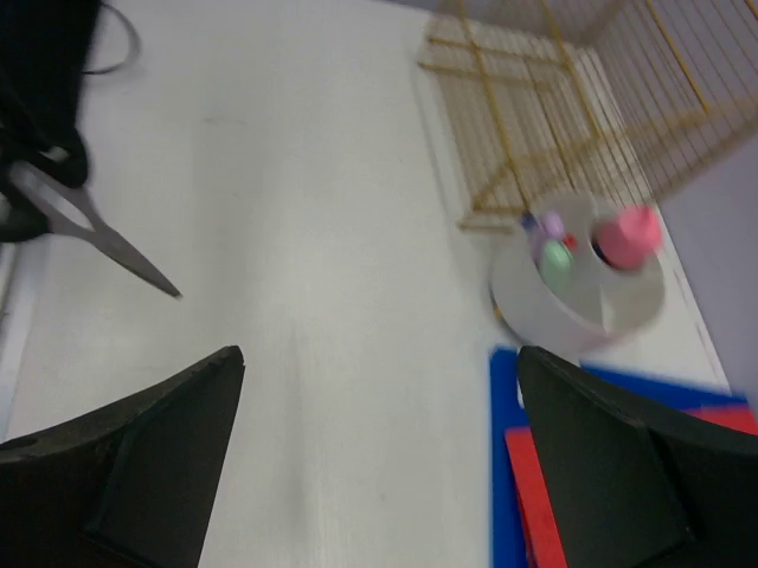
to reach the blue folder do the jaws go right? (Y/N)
Y

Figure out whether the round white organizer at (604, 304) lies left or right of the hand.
right

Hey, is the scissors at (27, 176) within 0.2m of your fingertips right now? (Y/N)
Y

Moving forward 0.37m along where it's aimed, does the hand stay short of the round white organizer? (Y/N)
N

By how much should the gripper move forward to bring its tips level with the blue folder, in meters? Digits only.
0.010

